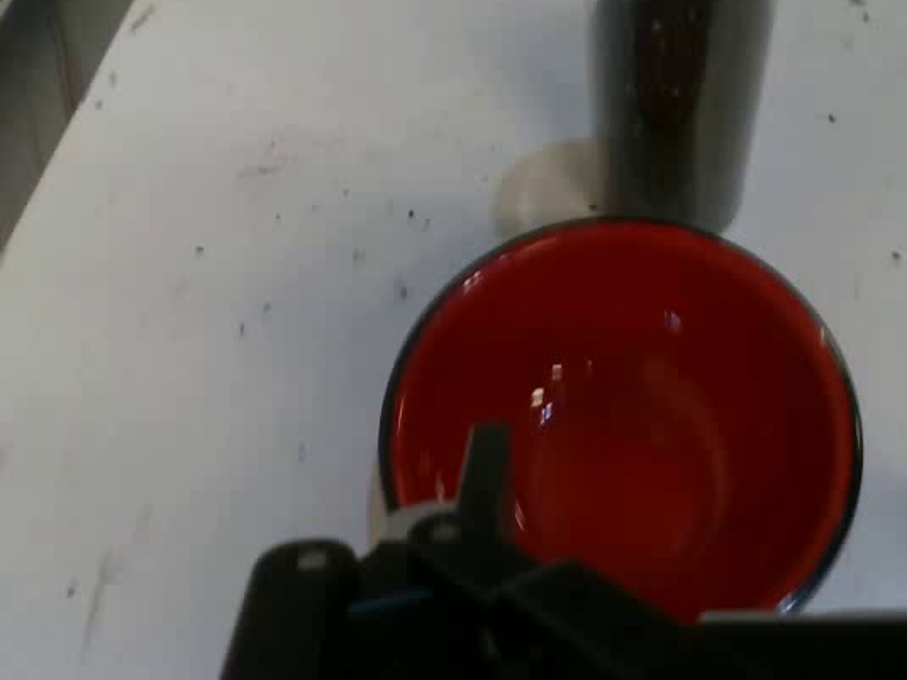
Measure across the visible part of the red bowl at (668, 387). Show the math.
Physical span ≈ 15.5 cm
Edge pixels: (420, 320), (856, 490)
Span in the image = √((856 − 420)² + (490 − 320)²) = 468 px
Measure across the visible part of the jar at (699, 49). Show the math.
Physical span ≈ 6.0 cm
Edge pixels: (589, 49), (767, 49)
Span in the image = 767 − 589 = 178 px
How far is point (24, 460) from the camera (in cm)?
41.2
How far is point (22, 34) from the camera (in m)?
0.747
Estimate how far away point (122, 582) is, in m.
0.384
